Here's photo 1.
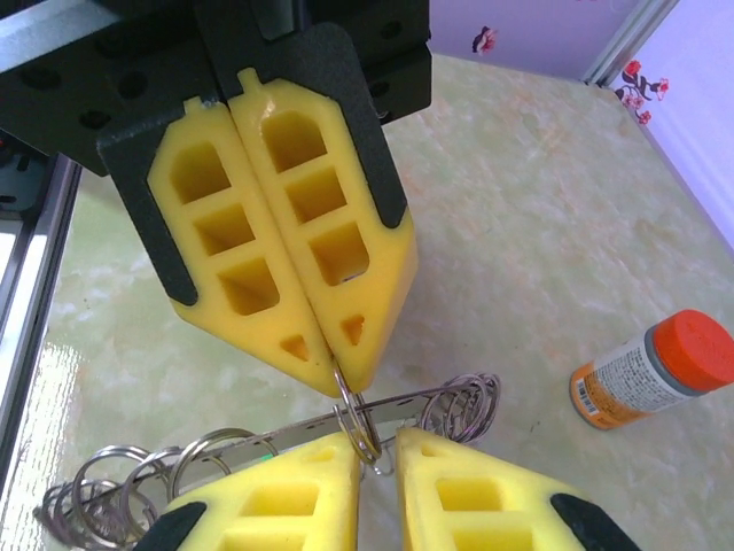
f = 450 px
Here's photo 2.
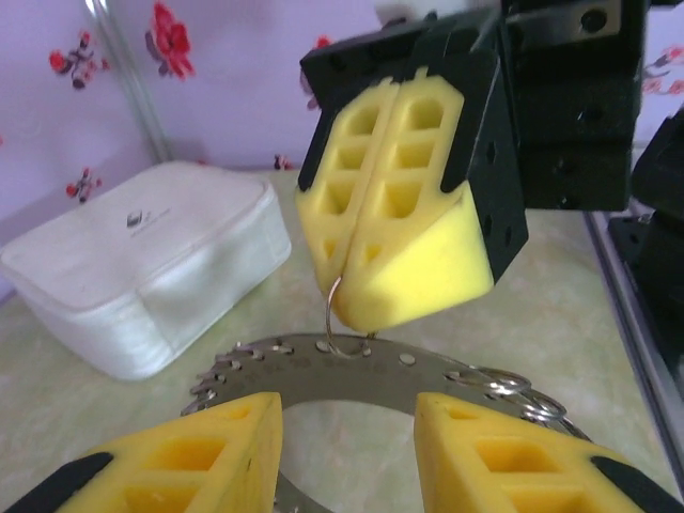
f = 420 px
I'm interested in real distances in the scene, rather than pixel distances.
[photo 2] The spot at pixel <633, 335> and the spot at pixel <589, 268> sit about 8.8 cm from each other.
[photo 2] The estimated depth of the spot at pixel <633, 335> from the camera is 35.6 cm.
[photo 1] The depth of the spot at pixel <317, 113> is 8.4 cm.
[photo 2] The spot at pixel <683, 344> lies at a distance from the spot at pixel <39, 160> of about 79.7 cm.
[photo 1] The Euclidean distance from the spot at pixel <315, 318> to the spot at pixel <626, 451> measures 36.2 cm.
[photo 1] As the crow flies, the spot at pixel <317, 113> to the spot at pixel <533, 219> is 43.2 cm.
